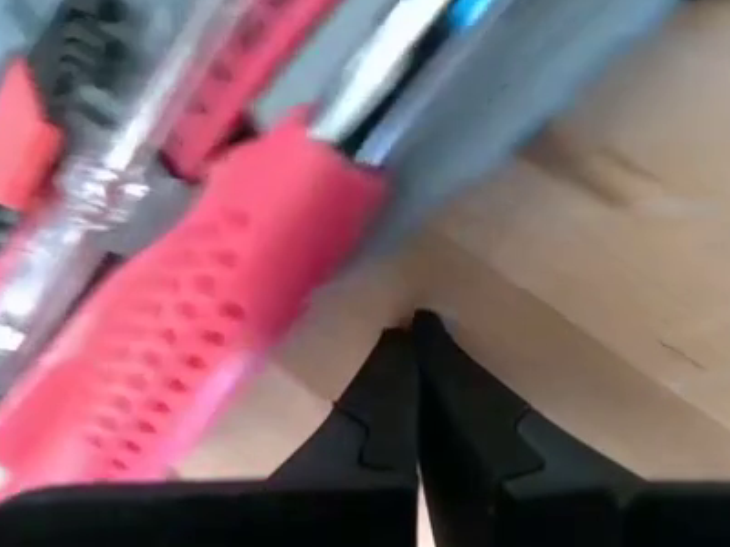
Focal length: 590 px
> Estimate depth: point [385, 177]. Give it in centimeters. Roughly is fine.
9 cm
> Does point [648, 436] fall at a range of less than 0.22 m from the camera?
Yes
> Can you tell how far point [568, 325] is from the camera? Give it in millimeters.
95 mm
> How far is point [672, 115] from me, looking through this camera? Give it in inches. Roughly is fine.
3 in
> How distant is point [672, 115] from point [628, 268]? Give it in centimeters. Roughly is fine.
2 cm
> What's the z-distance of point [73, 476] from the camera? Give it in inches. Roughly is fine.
4 in
